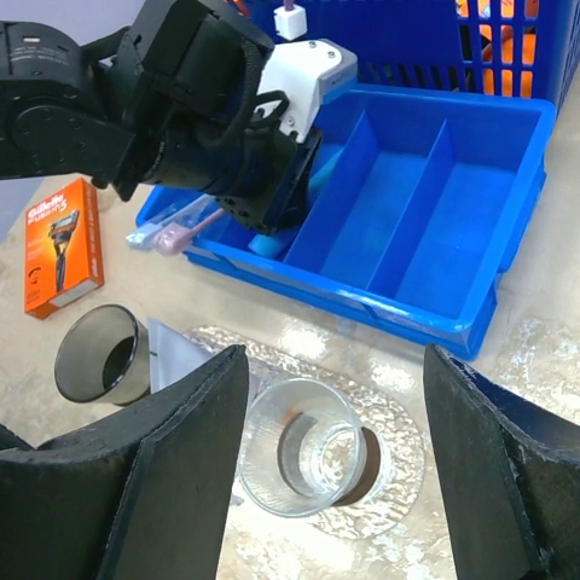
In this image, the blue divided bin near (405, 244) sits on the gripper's right.
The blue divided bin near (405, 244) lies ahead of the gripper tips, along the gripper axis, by 21.5 cm.
